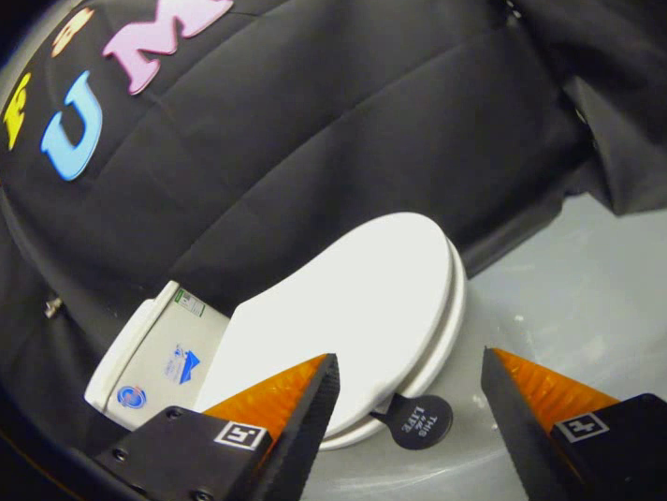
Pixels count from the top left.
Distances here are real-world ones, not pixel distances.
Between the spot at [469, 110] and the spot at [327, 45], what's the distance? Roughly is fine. 39 cm
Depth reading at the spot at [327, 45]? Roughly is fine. 56 cm
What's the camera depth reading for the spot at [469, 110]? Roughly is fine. 62 cm
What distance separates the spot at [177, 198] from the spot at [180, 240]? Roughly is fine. 13 cm
